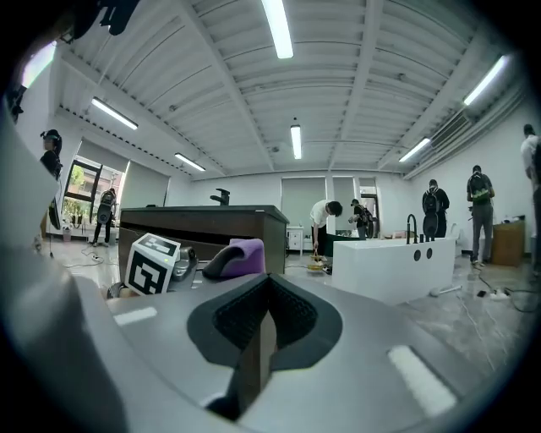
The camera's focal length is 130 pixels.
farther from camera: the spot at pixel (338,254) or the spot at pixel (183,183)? the spot at pixel (183,183)
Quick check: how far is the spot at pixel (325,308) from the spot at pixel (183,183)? 6.24 m
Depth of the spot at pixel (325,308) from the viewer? 0.07 m
